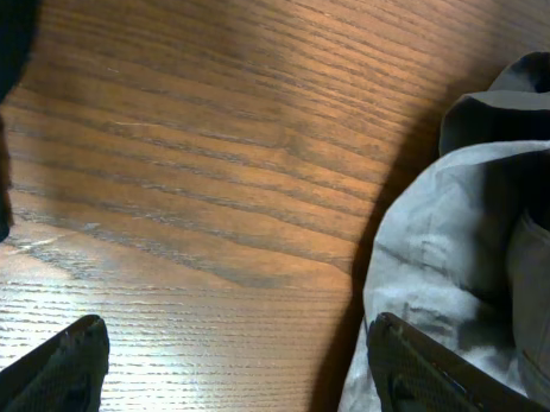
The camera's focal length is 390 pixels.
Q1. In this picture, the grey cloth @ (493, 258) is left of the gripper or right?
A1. right

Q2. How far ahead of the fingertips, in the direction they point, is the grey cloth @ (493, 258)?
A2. approximately 0.105 metres

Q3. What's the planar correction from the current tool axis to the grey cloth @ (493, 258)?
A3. right: 0.141 metres, down: 0.051 metres

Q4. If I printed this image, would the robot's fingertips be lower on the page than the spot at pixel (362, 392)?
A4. no

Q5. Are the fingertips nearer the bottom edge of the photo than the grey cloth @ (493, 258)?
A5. yes

